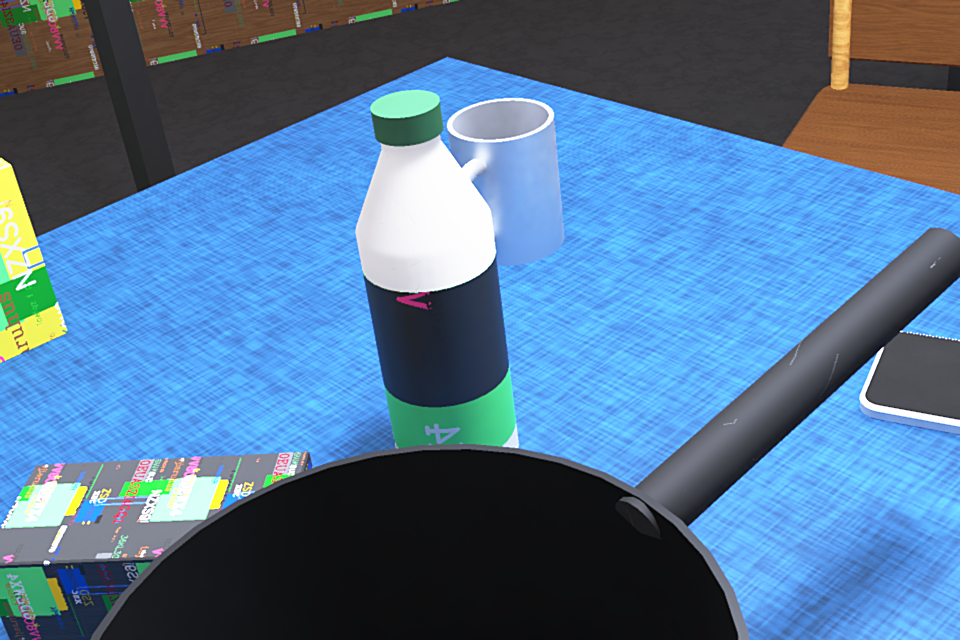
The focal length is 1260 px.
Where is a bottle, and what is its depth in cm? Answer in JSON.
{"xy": [433, 285], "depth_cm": 54.9}
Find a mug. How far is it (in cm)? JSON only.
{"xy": [513, 174], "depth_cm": 75.5}
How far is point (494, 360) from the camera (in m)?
0.58
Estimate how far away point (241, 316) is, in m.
0.77
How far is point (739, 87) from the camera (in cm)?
328.0
